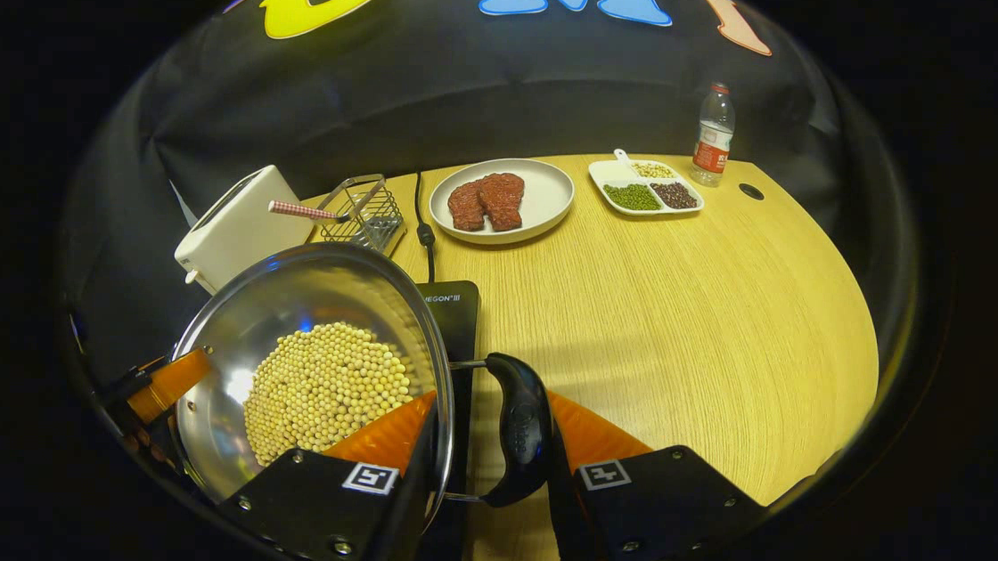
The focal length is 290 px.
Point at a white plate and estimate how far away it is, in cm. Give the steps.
Position in the image: (549, 188)
Edges: (429, 201), (571, 201)
Span in pixels = 571 - 429 = 142 px
Physical span ≈ 20.4 cm
Distance from the camera = focal length × physical span / span in pixels = 290 × 20.4 / 142 = 41.7 cm
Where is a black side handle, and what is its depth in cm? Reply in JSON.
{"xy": [526, 410], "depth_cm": 10.7}
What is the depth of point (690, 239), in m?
0.301
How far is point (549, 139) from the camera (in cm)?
47.4
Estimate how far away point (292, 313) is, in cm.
22.8
